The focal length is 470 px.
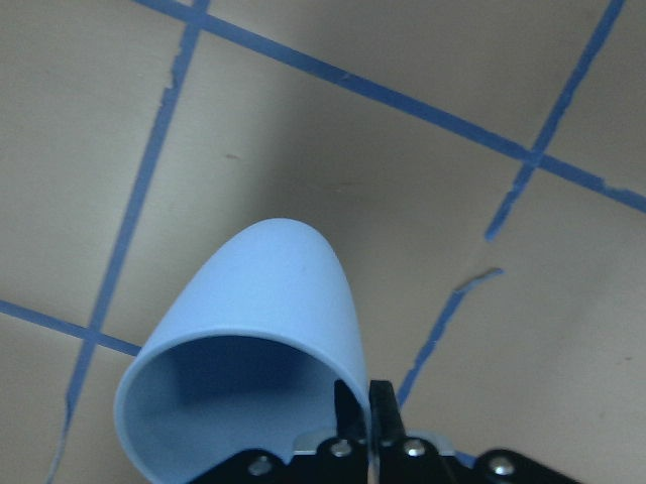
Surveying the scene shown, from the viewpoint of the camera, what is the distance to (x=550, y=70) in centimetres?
30.1

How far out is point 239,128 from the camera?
0.307 m

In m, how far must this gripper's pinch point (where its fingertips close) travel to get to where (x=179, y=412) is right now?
0.065

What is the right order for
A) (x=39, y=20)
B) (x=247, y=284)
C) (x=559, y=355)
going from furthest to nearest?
(x=559, y=355) → (x=39, y=20) → (x=247, y=284)

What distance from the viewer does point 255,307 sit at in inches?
5.35

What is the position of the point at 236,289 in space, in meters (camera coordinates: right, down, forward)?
(-0.028, 0.015, 0.146)

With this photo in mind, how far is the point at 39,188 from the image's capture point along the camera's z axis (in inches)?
12.38

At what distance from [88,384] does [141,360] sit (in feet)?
0.885

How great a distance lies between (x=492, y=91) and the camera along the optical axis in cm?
30.3

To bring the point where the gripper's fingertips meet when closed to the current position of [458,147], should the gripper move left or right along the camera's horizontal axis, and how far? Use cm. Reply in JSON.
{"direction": "right", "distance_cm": 7.6}

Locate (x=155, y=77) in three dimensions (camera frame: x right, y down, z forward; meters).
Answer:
(-0.109, -0.104, 0.296)

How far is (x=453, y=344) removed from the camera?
0.355 metres

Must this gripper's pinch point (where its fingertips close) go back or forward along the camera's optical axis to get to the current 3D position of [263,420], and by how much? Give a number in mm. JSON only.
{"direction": "forward", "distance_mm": 19}

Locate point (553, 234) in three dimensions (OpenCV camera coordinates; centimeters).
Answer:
(16.1, -0.5, 33.2)

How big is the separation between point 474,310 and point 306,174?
0.525 feet

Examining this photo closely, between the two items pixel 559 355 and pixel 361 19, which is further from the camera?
pixel 559 355

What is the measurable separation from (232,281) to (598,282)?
0.301 m

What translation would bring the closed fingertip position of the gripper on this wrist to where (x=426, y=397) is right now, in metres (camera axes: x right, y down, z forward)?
(0.066, 0.065, 0.208)

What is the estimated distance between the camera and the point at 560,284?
0.344 m

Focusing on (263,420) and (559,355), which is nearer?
(263,420)

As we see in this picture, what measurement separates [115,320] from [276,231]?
205 millimetres

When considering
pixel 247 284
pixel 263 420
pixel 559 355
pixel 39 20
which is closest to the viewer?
pixel 247 284

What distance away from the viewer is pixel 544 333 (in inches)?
13.96

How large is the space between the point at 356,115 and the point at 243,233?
0.459 ft

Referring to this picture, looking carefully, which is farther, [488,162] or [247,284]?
[488,162]

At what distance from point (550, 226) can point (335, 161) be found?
159 mm

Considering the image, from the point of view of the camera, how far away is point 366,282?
0.340 meters
